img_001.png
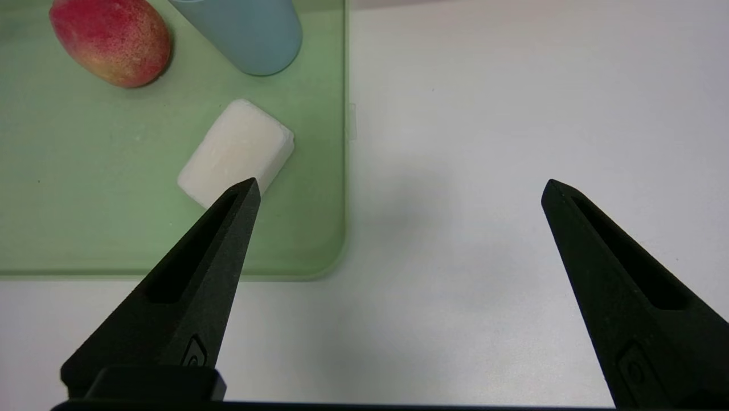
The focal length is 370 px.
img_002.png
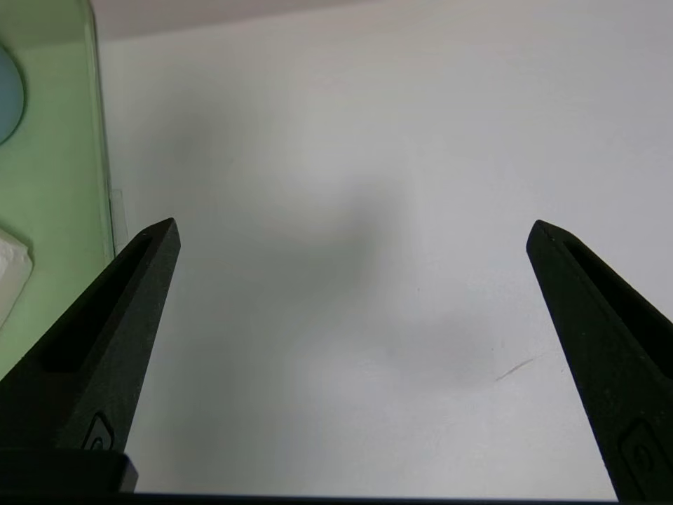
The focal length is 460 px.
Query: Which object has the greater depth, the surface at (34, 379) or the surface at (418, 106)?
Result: surface at (418, 106)
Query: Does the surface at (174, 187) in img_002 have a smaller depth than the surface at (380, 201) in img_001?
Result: yes
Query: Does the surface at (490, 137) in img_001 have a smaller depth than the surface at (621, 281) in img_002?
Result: no
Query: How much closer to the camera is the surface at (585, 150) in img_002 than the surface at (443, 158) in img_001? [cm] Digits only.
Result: 3.9
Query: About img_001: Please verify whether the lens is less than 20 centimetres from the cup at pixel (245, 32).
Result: no
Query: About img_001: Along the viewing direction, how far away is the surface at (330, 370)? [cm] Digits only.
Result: 27.4
